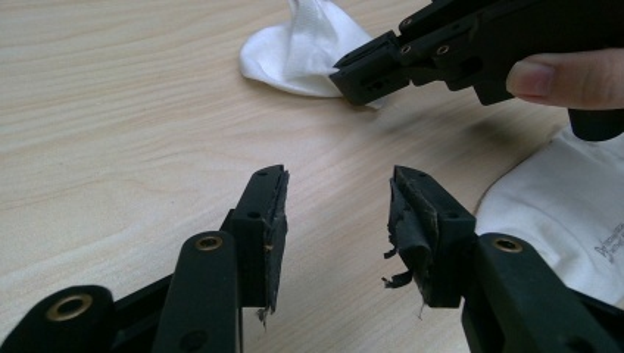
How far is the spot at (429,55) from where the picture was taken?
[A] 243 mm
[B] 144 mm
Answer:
[B] 144 mm
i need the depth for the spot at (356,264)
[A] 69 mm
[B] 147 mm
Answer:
[B] 147 mm
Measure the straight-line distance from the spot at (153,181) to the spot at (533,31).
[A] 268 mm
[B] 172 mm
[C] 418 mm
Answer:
[B] 172 mm
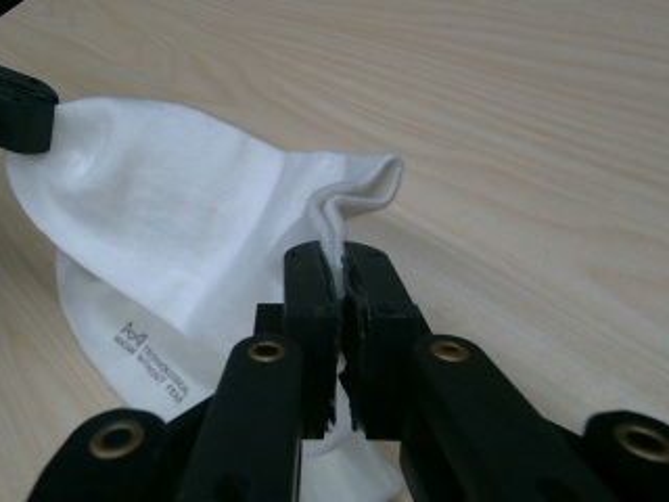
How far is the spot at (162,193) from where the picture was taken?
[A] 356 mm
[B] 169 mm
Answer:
[B] 169 mm
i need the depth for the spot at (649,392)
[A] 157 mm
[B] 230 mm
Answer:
[A] 157 mm
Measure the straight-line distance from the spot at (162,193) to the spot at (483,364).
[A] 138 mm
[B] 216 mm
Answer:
[A] 138 mm
